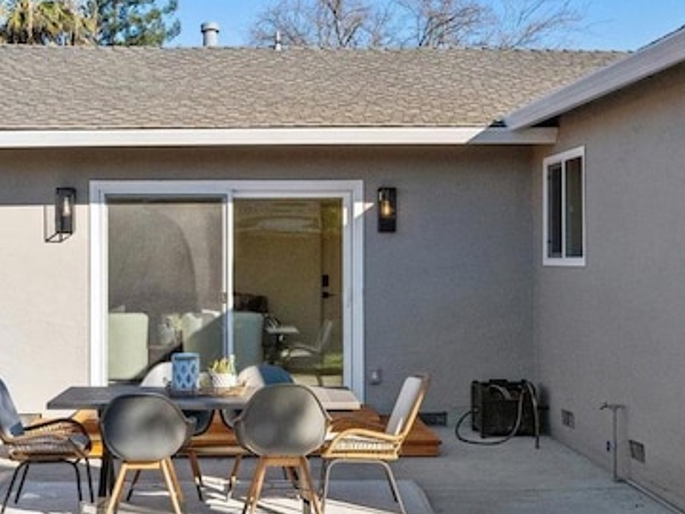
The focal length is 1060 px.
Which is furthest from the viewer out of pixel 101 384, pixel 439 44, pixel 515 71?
pixel 439 44

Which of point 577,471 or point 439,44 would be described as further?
point 439,44

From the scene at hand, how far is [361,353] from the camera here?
31.5 feet

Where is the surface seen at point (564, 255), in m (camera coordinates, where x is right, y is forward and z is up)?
(1.84, 9.05, 0.02)

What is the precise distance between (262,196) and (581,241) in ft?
9.12

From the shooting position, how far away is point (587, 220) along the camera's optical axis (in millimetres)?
8538

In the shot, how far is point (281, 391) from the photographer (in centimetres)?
594

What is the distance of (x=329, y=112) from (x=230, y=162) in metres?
0.99

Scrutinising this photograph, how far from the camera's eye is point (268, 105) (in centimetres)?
963

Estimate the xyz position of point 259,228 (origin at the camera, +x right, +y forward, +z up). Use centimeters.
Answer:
(-75, 956, 26)

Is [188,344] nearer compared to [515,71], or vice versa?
[188,344]

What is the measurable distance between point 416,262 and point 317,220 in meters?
0.96

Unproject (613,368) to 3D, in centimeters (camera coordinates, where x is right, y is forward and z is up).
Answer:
(194, 789, -80)

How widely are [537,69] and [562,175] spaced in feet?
9.70

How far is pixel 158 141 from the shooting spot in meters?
8.83

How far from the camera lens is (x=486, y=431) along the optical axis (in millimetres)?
9235

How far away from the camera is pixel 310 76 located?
1101 cm

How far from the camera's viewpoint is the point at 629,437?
7.61 meters

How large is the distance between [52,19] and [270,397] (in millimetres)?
20349

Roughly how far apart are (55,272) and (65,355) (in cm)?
75

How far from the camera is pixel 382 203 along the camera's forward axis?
378 inches

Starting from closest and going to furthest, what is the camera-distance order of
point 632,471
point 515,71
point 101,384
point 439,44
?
point 632,471, point 101,384, point 515,71, point 439,44
